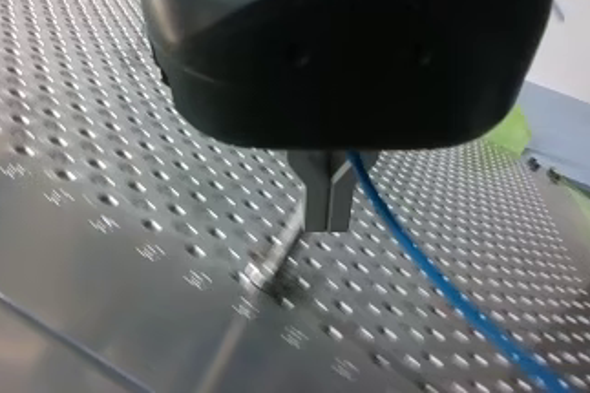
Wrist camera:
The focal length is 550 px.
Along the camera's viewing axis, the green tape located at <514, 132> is 0.814 m out.
